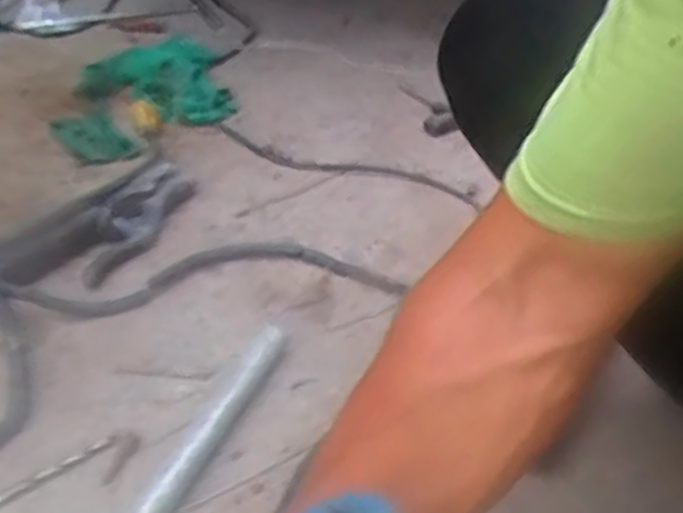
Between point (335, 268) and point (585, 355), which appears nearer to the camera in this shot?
point (585, 355)

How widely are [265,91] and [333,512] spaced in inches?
33.48

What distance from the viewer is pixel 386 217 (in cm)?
84.6

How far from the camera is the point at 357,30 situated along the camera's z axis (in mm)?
1287

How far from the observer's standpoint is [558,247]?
325 millimetres

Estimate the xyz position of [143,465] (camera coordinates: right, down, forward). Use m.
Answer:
(-0.150, 0.158, 0.570)

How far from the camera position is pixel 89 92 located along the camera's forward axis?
101.4 cm

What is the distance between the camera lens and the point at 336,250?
2.616 feet

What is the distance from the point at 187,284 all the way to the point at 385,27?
72.6 centimetres

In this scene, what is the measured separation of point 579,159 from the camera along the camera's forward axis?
291mm

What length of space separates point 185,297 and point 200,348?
6.5 cm

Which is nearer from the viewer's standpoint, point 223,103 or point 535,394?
point 535,394

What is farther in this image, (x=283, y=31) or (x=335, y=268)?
(x=283, y=31)

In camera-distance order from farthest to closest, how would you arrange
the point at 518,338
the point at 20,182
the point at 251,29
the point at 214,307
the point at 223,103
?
the point at 251,29
the point at 223,103
the point at 20,182
the point at 214,307
the point at 518,338

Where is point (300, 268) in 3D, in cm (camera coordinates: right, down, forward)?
(-4.1, 1.2, 75.4)

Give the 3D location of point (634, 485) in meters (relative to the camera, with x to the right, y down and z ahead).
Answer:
(0.220, 0.173, 0.583)

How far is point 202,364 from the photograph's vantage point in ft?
2.174

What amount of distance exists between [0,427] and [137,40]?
0.745 meters

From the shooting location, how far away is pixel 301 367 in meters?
0.658

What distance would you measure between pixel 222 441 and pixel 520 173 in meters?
0.364

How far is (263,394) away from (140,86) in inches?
22.00

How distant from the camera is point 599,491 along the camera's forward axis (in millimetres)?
577

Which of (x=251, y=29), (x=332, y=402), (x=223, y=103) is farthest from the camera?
(x=251, y=29)
